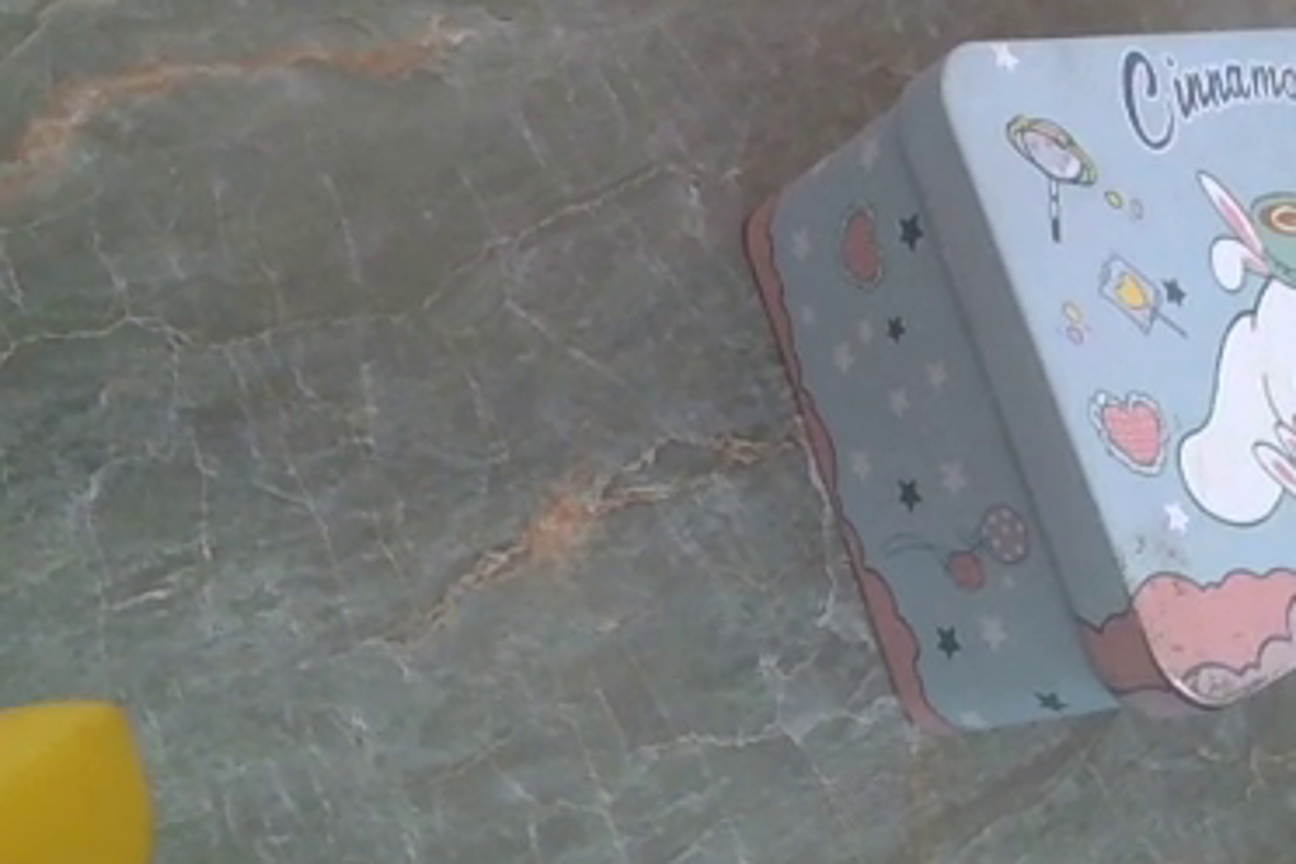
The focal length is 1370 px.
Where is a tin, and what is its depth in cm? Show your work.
Location: (1175, 364)
Edge pixels: (1003, 42), (1287, 675)
Span in the image = √((1287 - 1003)² + (675 - 42)²) = 694 px
Actual span ≈ 12.8 cm
Distance = focal length × actual span / span in the image = 1370 × 12.8 / 694 = 25.3 cm
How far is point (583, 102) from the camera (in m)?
0.299
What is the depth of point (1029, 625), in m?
0.253
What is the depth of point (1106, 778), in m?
0.313
